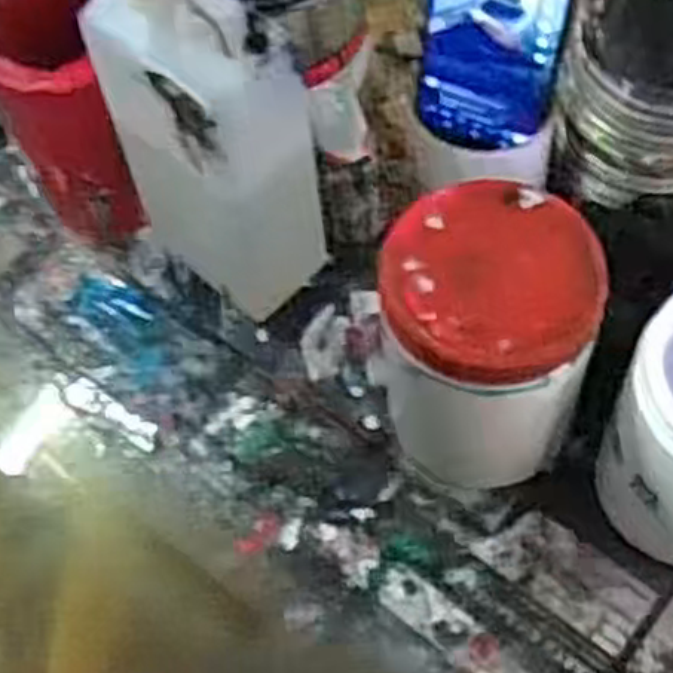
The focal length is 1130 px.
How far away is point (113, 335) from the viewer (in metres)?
0.69

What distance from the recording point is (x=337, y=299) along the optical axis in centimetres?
67.0

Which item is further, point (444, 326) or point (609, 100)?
point (609, 100)

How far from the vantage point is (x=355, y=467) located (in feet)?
2.08

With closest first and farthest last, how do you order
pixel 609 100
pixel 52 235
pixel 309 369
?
pixel 609 100 → pixel 309 369 → pixel 52 235

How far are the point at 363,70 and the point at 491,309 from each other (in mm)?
254

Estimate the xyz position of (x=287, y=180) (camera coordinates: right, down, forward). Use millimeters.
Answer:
(-26, -82, 594)

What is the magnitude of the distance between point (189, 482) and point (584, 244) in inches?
10.60

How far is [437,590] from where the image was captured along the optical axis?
23.65 inches

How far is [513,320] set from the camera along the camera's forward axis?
49.3 centimetres

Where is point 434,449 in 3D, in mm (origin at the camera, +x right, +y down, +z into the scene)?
(55, 64, 633)

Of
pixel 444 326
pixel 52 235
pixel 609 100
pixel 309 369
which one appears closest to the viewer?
pixel 444 326

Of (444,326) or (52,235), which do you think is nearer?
(444,326)

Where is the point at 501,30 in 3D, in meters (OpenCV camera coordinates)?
(0.086, -0.159, 0.588)

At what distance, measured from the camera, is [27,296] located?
708mm

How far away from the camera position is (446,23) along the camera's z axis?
597 mm

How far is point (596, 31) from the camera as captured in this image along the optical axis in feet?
1.92

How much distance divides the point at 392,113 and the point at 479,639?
34.1 centimetres

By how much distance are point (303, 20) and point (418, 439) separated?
0.24 metres

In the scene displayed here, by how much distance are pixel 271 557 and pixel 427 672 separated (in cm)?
10.6

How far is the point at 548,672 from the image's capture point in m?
0.58

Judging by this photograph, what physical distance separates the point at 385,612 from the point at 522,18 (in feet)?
1.05
